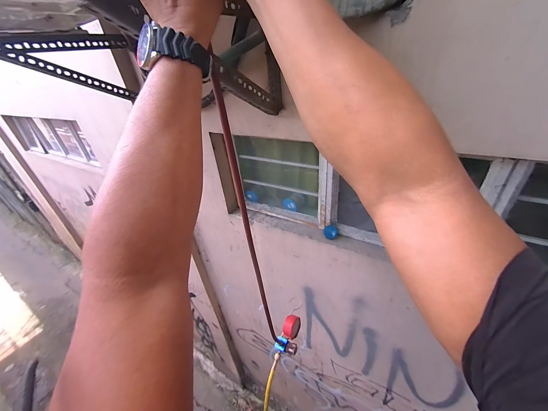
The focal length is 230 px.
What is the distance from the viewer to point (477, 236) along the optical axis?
0.17 m

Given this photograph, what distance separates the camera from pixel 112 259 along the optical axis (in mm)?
188

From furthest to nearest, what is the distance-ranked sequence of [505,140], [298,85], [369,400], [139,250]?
[369,400] > [505,140] > [298,85] > [139,250]

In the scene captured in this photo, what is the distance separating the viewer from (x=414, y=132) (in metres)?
0.19

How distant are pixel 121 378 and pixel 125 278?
0.224ft

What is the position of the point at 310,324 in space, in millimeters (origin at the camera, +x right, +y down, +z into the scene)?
(191, 614, 1217)

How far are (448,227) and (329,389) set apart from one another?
5.821 ft

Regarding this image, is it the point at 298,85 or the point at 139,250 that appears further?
the point at 298,85

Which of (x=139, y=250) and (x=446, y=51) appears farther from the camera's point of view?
(x=446, y=51)

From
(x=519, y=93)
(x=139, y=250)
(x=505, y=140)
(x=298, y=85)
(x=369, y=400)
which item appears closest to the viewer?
(x=139, y=250)

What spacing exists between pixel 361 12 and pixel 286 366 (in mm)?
1949

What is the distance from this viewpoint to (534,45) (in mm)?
383

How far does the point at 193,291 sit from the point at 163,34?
70.72 inches

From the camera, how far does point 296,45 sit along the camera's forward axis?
21.6 cm

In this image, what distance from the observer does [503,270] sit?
0.16 m

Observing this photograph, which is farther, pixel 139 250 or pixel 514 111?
pixel 514 111

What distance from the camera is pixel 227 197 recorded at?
1.04m

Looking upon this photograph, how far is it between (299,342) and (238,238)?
76.0 centimetres

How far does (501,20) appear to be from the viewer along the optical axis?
392 millimetres

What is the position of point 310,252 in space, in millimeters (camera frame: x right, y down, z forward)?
(147, 193, 957)

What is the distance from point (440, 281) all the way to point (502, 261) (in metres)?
0.04

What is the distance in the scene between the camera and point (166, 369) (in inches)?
6.90

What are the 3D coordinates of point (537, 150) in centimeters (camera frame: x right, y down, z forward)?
(51.1, -10.6, 45.5)
